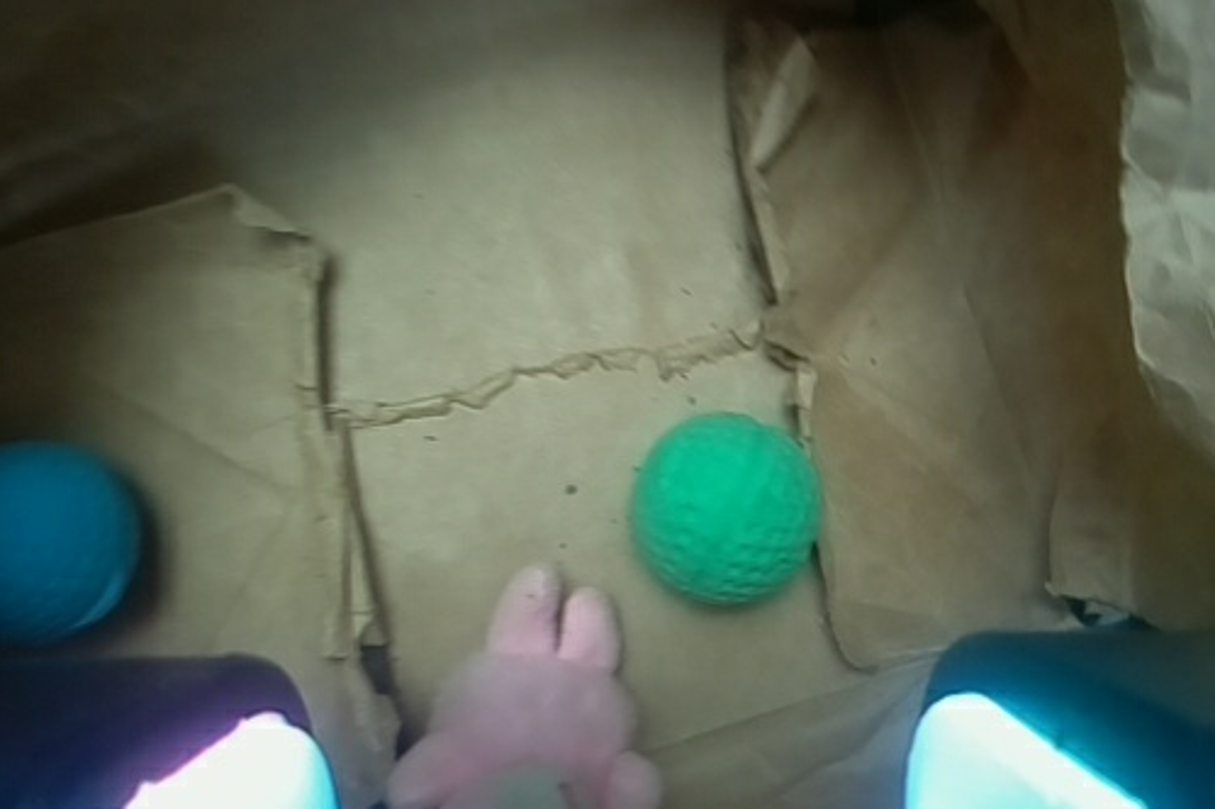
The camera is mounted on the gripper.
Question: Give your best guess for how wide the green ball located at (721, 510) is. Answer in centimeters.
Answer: 3.8 centimeters

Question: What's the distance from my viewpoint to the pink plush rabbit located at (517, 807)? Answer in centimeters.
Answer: 13.6 centimeters

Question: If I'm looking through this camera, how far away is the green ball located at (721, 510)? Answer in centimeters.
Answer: 15.7 centimeters

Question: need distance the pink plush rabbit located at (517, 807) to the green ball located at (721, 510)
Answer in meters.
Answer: 0.065 meters

